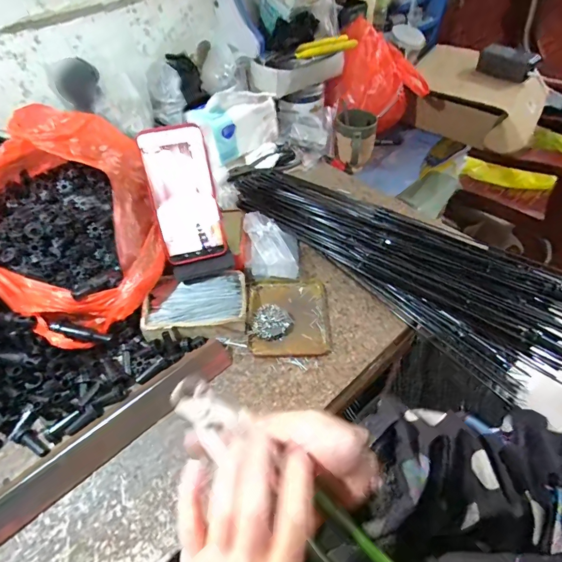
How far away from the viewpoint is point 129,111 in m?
0.630

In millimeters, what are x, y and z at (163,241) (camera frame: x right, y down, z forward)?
(-149, -50, 489)

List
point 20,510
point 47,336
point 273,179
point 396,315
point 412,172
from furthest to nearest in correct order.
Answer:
point 412,172 > point 273,179 > point 396,315 > point 47,336 > point 20,510

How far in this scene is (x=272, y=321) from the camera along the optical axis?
0.500 m

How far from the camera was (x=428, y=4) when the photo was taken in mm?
1142

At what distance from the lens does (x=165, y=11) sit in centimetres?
71.7

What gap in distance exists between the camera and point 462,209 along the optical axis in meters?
1.474

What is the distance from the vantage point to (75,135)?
46.8cm

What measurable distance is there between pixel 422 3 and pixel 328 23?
520 mm

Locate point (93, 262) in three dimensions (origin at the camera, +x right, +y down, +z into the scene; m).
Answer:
(-0.230, -0.023, 0.476)

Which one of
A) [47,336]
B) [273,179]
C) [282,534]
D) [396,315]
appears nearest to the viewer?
[282,534]

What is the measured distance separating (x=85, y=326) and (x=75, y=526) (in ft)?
0.672

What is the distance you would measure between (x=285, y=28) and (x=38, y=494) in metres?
0.864

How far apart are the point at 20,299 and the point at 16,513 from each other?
21.6 centimetres

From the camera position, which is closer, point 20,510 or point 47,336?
point 20,510

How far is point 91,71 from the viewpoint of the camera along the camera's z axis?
577 mm

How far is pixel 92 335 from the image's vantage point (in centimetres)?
45.7

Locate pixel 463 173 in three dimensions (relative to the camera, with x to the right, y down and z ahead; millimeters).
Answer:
(751, -441, 1593)

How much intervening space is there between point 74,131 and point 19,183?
0.122m

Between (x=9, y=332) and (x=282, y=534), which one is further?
(x=9, y=332)

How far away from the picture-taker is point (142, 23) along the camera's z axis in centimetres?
70.0
